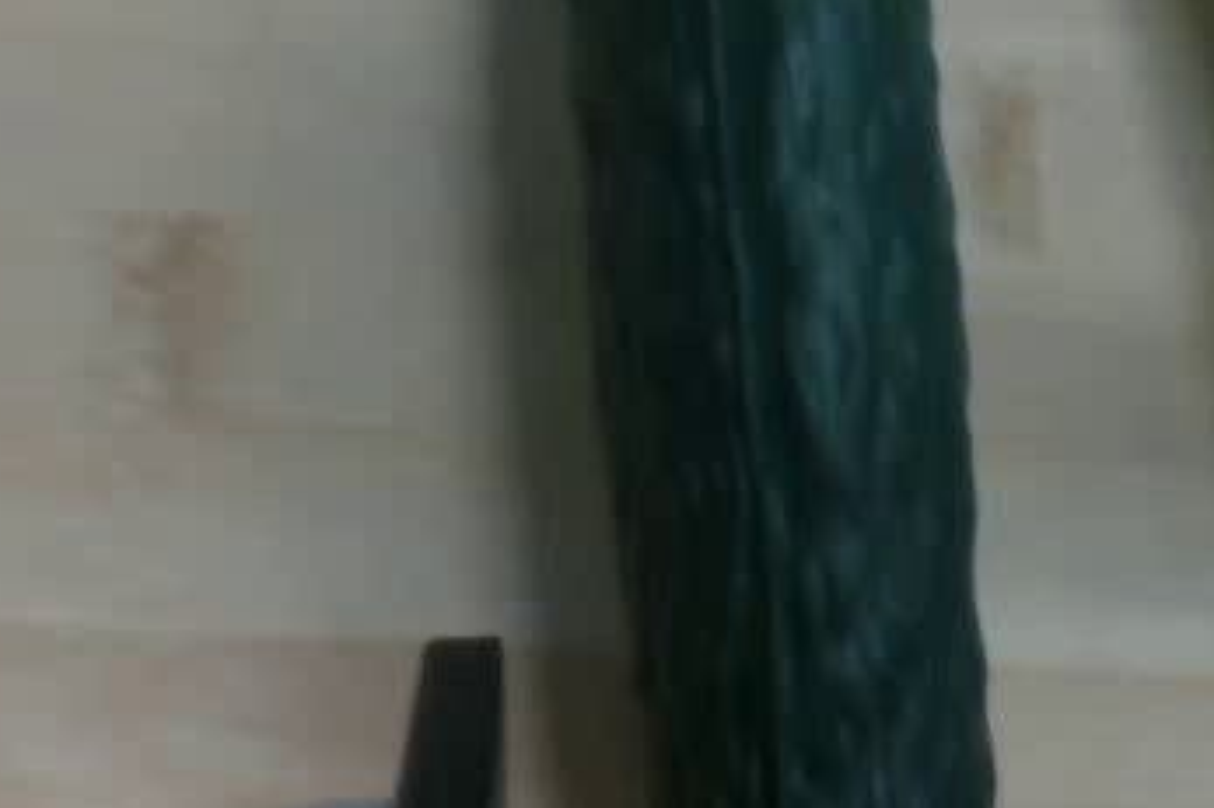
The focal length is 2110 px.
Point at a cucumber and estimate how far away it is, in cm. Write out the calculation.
Position in the image: (767, 180)
Edges: (591, 273), (953, 240)
Span in the image = √((953 − 591)² + (273 − 240)²) = 364 px
Actual span ≈ 3.8 cm
Depth = focal length × actual span / span in the image = 2110 × 3.8 / 364 = 22.0 cm
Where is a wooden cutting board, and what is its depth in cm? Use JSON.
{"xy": [43, 330], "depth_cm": 23.9}
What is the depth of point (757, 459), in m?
0.207
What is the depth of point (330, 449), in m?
0.238
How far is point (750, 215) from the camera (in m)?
0.210
